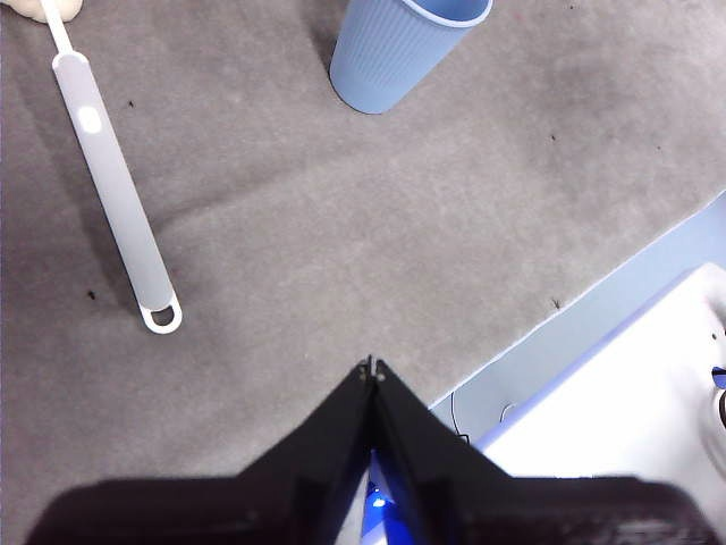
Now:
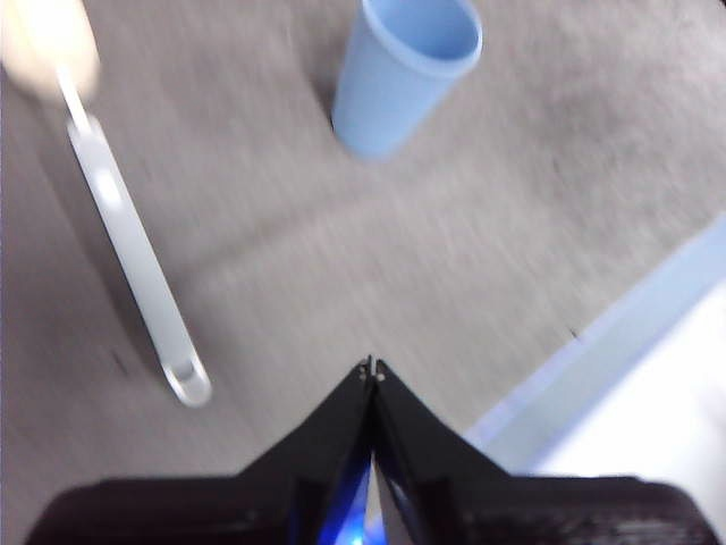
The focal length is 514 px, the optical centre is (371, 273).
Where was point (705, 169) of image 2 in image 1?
[699, 152]
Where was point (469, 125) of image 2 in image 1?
[468, 88]
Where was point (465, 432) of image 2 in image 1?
[444, 394]
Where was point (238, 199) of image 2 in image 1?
[228, 144]
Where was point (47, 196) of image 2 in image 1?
[28, 125]
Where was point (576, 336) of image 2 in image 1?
[558, 307]
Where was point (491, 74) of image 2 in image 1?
[495, 38]
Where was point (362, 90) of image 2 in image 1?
[362, 38]
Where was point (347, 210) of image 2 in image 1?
[339, 165]
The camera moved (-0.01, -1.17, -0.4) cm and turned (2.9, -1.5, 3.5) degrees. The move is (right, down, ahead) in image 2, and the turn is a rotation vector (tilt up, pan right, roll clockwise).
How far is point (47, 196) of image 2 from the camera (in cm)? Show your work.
In image 1: (28, 125)
Lens distortion: small
With the camera's turn undone = (28, 125) rotated by (-2.9, 1.5, -3.5) degrees = (44, 175)
Parallax in y = 175 - 196 = -21 px
Pixels from centre = 175 - 273 = -98 px
Depth = (focal length · move down - pixels from centre · move ahead) / parallax = (514 · (-1.17) - (-98) · (-0.4)) / (-21) = (-601.38 - 39.2) / (-21) = -640.58 / (-21) = 30.5 cm
